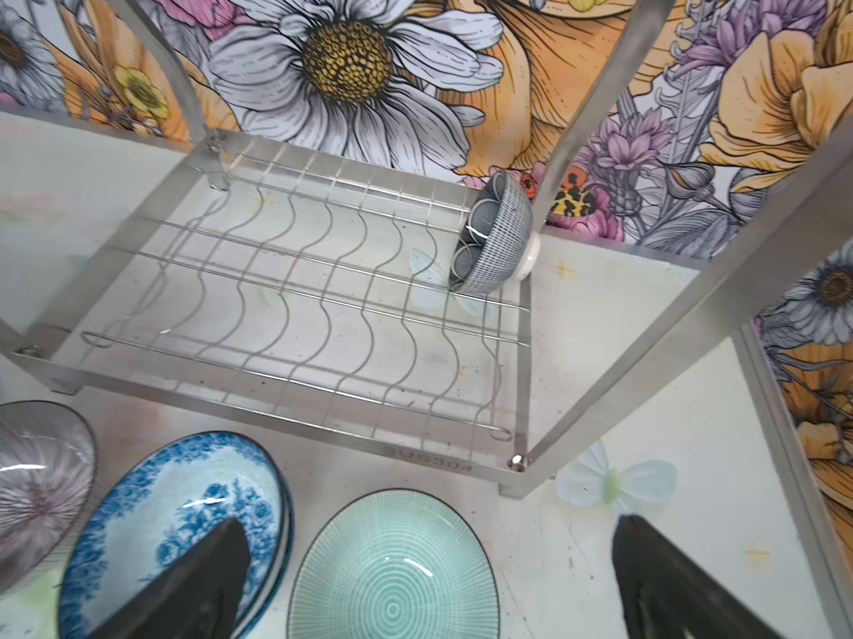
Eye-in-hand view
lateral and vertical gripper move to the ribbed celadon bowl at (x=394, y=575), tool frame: Left 2.1 centimeters, down 15.5 centimeters
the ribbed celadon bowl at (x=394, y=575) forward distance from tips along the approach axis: 8.6 centimeters
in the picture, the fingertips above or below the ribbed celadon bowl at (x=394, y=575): Above
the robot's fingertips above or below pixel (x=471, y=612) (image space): Above
